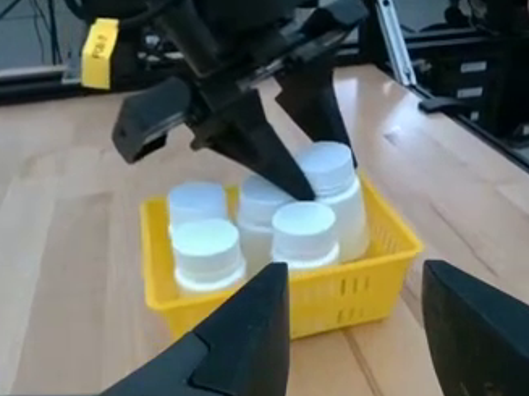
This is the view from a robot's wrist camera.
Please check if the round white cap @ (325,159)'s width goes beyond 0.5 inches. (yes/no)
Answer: Yes
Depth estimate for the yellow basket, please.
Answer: 11.2 inches
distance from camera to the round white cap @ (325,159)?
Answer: 12.3 inches
